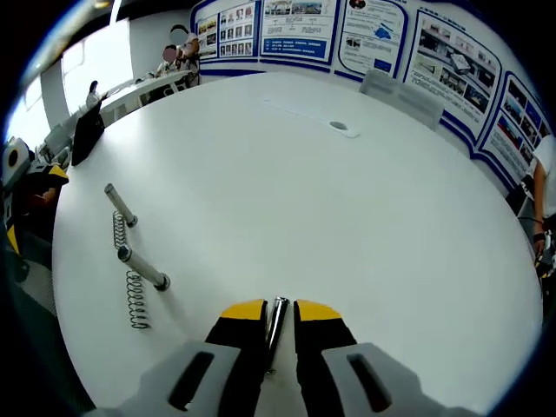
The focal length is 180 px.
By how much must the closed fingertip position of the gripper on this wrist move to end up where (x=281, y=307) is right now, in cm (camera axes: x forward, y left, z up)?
(-0.6, 0.3, -0.6)

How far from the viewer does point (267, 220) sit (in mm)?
180

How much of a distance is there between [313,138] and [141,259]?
0.297 meters

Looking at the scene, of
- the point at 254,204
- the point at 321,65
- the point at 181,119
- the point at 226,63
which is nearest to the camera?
the point at 254,204

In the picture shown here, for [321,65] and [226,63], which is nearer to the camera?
[321,65]

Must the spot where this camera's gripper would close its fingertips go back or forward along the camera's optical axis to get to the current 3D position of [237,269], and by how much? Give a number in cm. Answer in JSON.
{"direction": "forward", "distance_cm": 2.0}

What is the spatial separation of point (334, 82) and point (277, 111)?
6.216 feet

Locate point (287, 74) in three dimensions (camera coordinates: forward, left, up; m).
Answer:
(0.802, -0.034, 0.777)

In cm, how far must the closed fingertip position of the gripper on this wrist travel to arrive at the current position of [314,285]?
2.9

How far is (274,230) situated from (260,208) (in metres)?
0.030

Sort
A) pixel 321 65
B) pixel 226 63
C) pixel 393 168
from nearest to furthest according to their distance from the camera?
pixel 393 168 < pixel 321 65 < pixel 226 63

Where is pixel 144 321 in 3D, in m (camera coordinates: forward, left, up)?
(0.103, 0.116, -0.091)

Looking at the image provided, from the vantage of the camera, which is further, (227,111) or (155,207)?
(227,111)

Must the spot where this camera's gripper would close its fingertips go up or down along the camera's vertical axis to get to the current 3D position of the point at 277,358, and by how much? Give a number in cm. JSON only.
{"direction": "down", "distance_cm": 4.2}

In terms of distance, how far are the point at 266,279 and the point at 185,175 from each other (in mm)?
171

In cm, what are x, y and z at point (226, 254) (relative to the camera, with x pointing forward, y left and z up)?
(15.3, 4.8, -3.5)

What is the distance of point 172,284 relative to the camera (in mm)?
129

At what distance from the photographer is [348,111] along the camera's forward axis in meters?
0.430

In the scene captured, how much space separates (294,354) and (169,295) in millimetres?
110

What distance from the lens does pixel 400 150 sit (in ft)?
1.045

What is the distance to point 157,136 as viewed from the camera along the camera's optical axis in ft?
0.943

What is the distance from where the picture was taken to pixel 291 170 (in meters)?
0.231

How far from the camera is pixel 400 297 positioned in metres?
0.133

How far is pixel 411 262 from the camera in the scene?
15.7 cm

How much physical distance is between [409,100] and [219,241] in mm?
946

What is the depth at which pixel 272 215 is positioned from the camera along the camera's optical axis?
18.4 centimetres
